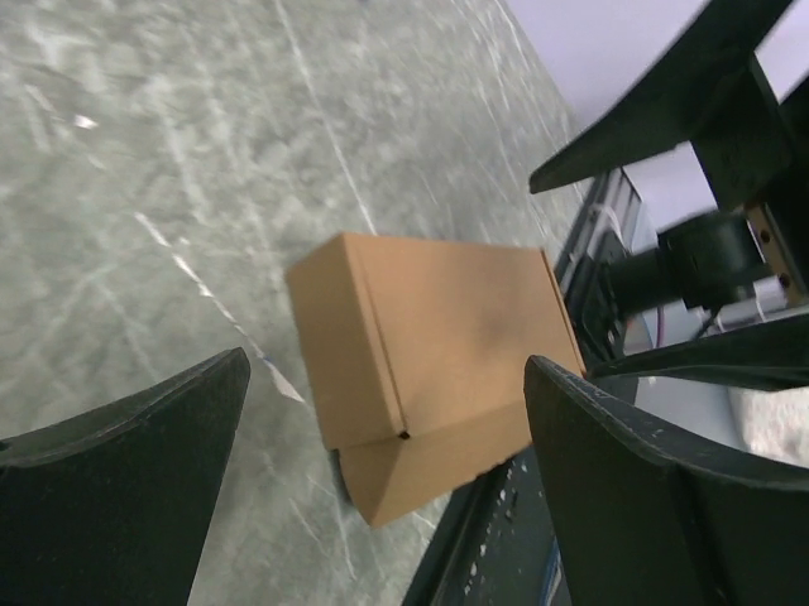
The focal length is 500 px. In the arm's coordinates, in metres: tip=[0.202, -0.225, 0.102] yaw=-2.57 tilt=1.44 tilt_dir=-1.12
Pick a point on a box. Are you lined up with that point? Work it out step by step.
Box: pixel (420, 331)
Spot straight below the gripper: (244, 425)
Gap right in the image ≈ 0.051 m
Gap up in the image ≈ 0.043 m
Image right, in the arm's axes = (cos(yaw), sin(yaw)) = (cos(-2.57), sin(-2.57)) = (-0.841, -0.541)
Image up, in the arm's axes = (-sin(yaw), cos(yaw)) = (0.541, -0.841)
Move = gap right · image right + gap up · image up = 0.051 · (-0.841, -0.541) + 0.043 · (0.541, -0.841) = (-0.020, -0.064) m
Goal = tip + move = (0.202, -0.225) + (-0.020, -0.064) = (0.182, -0.289) m
Distance to move = √((-0.020)² + (-0.064)²) = 0.067 m
Lined up (within 0.02 m)? 0.067 ≥ 0.02, so no
